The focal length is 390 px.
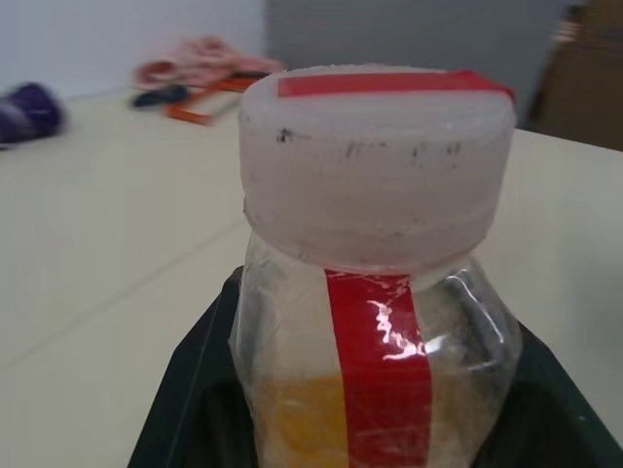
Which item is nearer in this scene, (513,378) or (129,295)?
(513,378)

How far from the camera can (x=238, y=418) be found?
61 millimetres

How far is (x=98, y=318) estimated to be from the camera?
0.21 metres

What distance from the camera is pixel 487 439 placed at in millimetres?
64

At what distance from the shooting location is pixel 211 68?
624mm

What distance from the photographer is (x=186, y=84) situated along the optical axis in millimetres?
578

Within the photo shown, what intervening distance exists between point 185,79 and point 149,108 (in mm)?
125

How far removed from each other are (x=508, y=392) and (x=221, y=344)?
48 millimetres

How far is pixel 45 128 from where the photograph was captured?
0.40 metres

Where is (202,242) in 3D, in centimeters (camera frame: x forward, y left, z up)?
(27.6, 7.8, -0.5)

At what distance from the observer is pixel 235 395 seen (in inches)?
2.37

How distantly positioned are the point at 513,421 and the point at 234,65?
0.69 m

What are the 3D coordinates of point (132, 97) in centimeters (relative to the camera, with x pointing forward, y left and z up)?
(53.3, 25.1, 19.4)

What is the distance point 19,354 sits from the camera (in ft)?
0.62

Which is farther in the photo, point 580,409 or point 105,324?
point 105,324

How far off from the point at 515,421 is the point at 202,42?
71.7 cm

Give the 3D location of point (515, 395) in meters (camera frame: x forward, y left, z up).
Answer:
(0.062, -0.033, -0.026)

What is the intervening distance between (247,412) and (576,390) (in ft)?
0.17

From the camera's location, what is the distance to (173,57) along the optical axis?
61.4cm

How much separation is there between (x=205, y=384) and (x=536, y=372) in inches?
2.09

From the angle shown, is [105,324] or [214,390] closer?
[214,390]
